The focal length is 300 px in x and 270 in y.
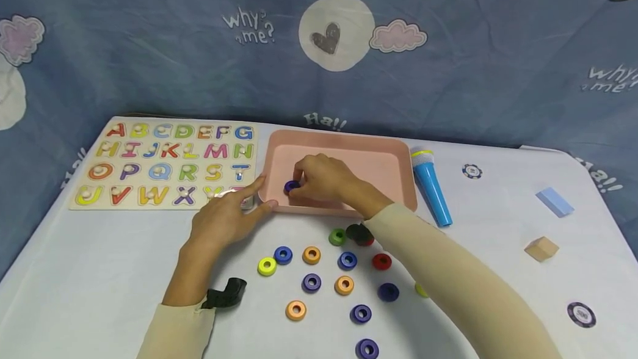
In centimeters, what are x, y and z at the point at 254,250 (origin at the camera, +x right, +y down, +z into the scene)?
(-10.4, 12.7, 46.9)

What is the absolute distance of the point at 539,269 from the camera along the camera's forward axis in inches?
19.21

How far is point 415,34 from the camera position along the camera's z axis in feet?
1.641

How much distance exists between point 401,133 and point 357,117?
0.110m

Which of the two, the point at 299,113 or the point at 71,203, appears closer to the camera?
the point at 71,203

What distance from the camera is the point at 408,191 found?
536 mm

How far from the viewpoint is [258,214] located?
0.448 metres

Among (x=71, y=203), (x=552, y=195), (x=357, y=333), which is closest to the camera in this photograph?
(x=357, y=333)

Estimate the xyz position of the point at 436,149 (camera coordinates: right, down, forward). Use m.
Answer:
(0.251, -0.070, 0.638)

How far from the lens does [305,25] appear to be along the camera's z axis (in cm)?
48.3

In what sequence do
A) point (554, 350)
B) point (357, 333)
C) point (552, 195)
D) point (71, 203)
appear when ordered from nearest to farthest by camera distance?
point (554, 350), point (357, 333), point (71, 203), point (552, 195)

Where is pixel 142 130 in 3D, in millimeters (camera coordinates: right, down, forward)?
(-348, -108, 583)

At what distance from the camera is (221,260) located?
43.9 centimetres

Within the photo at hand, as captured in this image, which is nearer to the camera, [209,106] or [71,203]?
[71,203]

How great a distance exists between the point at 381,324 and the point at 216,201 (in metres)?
0.309

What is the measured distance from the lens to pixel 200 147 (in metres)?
0.572

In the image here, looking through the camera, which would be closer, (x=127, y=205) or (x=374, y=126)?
(x=127, y=205)

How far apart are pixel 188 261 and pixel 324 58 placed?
0.422m

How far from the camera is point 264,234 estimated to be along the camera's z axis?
19.30 inches

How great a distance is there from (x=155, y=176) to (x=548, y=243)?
2.225 feet

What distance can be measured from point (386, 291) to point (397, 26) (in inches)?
18.30

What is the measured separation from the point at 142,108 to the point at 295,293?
53.1cm

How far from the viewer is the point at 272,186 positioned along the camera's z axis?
1.779 ft
